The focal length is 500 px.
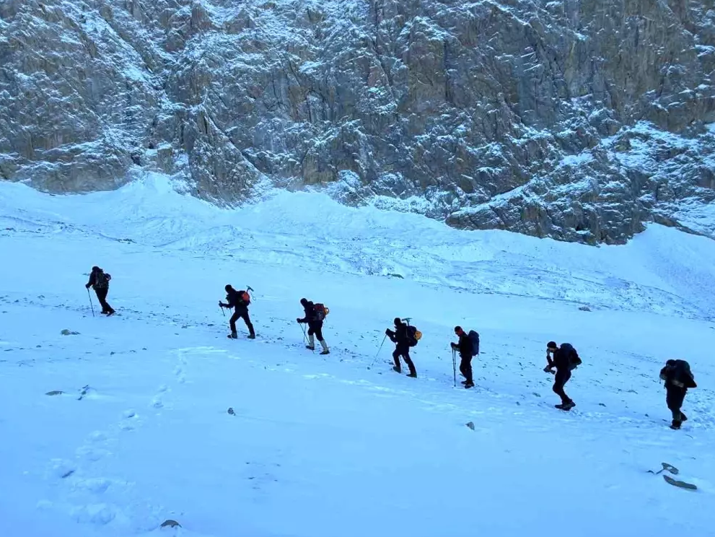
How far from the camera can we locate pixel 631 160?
6045 cm

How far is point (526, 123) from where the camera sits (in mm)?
61648

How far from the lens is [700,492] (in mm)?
6281

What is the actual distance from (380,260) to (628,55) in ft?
161

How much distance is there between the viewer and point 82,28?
202 ft

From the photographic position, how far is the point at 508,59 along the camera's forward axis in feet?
208

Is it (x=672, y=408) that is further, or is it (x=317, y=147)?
(x=317, y=147)

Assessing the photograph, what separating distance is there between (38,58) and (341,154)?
120 feet

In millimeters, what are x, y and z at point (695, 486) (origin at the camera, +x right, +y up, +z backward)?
(4271, -2765, -6383)

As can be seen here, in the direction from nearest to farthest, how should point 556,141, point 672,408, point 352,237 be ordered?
point 672,408 < point 352,237 < point 556,141

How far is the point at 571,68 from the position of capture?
63.3 m

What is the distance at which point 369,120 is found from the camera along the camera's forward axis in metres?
62.8

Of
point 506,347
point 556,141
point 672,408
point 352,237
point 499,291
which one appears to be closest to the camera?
point 672,408

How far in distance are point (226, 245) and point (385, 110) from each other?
33.7 metres

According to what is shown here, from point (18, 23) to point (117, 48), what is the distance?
10.5 meters

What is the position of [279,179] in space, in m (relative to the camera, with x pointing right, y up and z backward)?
(-9.10, 10.36, -58.67)

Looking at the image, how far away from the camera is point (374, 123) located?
62.7 m

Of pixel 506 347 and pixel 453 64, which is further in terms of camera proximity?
pixel 453 64

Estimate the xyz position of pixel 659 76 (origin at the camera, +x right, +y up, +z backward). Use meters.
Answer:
(38.05, 24.10, -64.72)

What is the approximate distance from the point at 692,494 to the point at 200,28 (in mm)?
74012

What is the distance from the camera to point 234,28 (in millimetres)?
66992

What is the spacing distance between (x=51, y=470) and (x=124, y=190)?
54199 millimetres

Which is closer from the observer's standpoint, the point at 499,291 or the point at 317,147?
the point at 499,291
